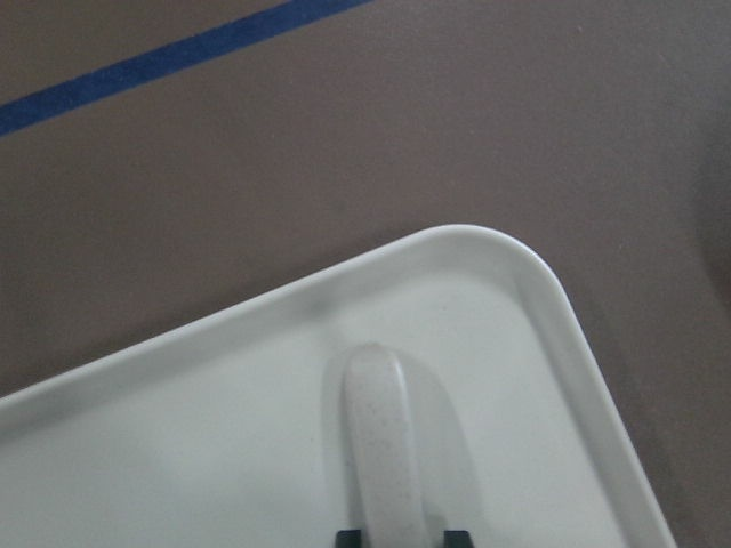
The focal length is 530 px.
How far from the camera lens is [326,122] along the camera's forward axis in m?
0.17

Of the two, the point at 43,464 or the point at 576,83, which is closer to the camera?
the point at 43,464

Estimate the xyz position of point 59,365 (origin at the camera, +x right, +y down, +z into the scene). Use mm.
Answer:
(-91, 27, 158)

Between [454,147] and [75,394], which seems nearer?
[75,394]

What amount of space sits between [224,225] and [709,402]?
0.16m

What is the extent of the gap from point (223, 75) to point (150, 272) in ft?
0.22

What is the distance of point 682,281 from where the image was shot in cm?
17.3

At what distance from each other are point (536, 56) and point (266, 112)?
0.304 ft

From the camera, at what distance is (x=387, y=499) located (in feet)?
0.49

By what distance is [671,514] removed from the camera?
0.538 ft

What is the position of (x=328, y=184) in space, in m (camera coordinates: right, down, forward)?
(-0.012, -0.030, 0.170)

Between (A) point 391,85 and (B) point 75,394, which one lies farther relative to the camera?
(A) point 391,85

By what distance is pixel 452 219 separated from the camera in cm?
17.1

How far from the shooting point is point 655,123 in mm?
179

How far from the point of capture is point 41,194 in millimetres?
164

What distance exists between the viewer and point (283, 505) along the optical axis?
0.15 meters

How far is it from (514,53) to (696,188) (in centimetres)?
7.6

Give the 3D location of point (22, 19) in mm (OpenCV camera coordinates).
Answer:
(-111, -83, 171)

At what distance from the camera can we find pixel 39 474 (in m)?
0.15

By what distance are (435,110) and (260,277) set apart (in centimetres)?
7.9

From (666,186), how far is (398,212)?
3.56 inches
